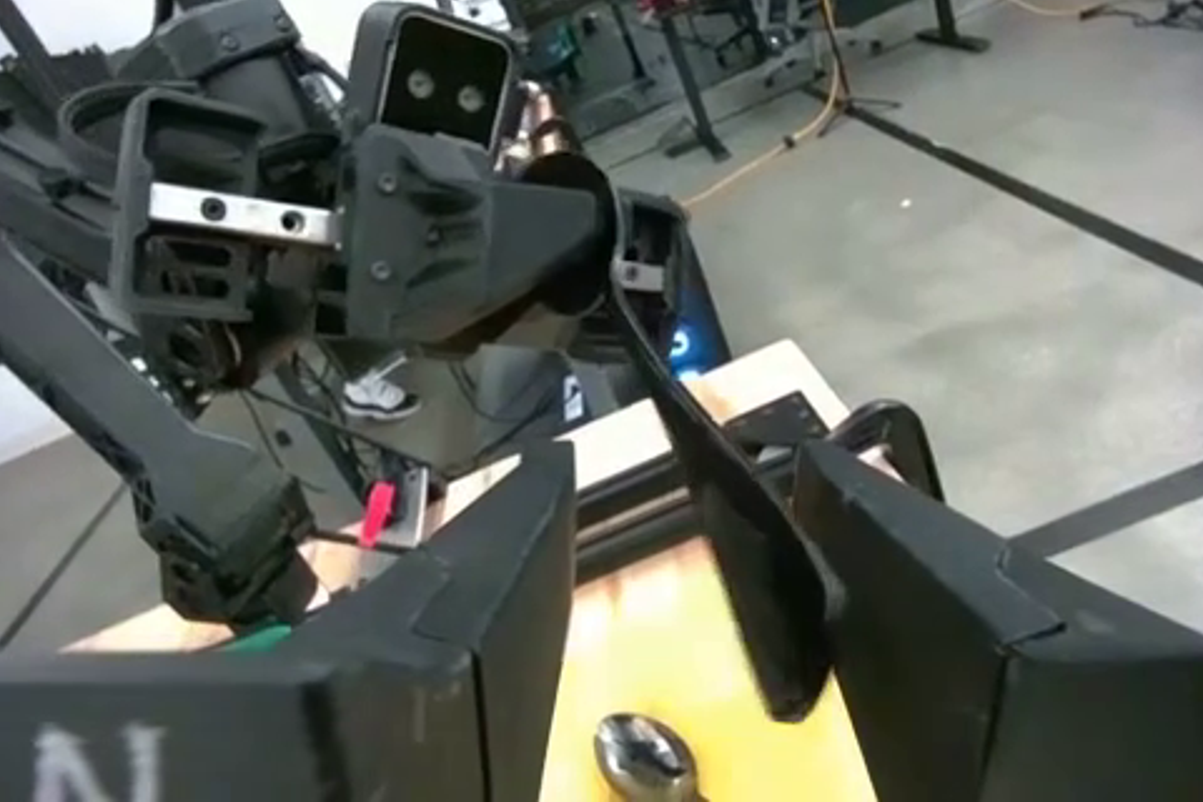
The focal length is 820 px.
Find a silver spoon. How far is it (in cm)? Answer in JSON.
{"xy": [645, 755], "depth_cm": 37.2}
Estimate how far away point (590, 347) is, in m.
0.253
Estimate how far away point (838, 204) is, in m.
2.997
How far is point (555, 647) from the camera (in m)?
0.088
